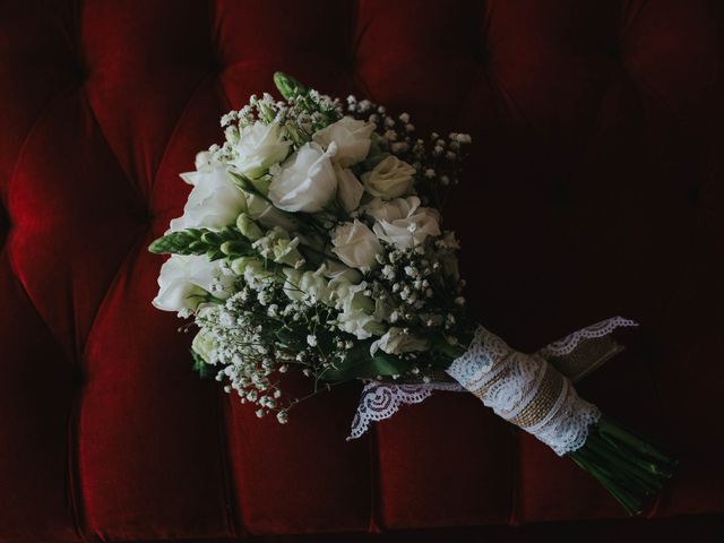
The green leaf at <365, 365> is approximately 2.6 centimeters in width.
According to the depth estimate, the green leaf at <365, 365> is 71.2 centimeters from the camera.
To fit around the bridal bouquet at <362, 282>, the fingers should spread 22.5 centimeters.
